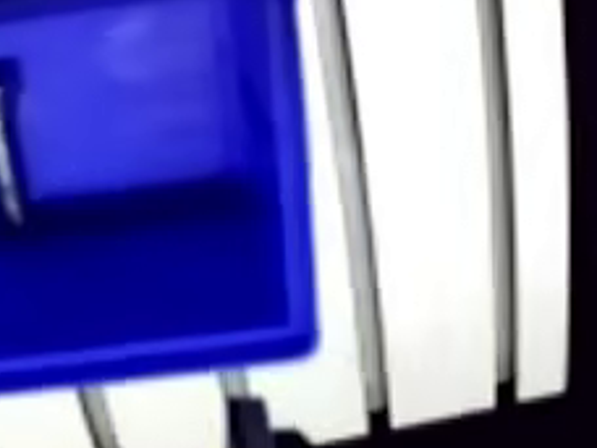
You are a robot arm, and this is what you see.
[INFO] farther from camera (the spot at pixel (331, 226) vs the spot at pixel (192, 354)): the spot at pixel (331, 226)
[INFO] the spot at pixel (247, 179) distance from lens: 31.1 centimetres
[INFO] the spot at pixel (19, 292) distance from viewpoint: 27.5 centimetres
[INFO] depth to the spot at pixel (79, 74): 29.0 centimetres
